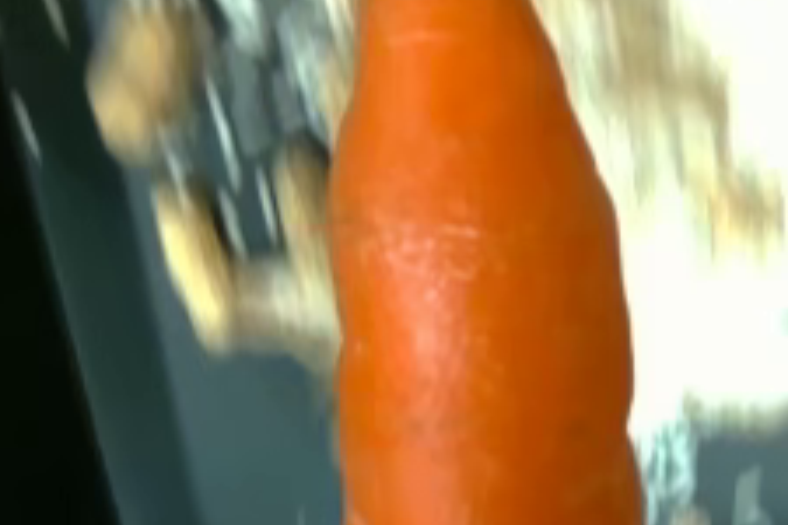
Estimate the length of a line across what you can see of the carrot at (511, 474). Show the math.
True span ≈ 2.1 cm
Endpoints: (344, 476), (635, 473)
Span in pixels = √((635 - 344)² + (476 - 473)²) = 291 px
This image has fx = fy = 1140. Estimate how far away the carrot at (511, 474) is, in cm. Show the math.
Distance from the camera = focal length · true span / span in pixels = 1140 · 2.1 / 291 = 8.2 cm
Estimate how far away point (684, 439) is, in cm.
21.8
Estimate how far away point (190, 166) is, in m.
0.200
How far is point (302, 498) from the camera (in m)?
0.228
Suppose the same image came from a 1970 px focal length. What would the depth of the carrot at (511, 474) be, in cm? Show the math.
Distance from the camera = focal length · true span / span in pixels = 1970 · 2.1 / 291 = 14.2 cm
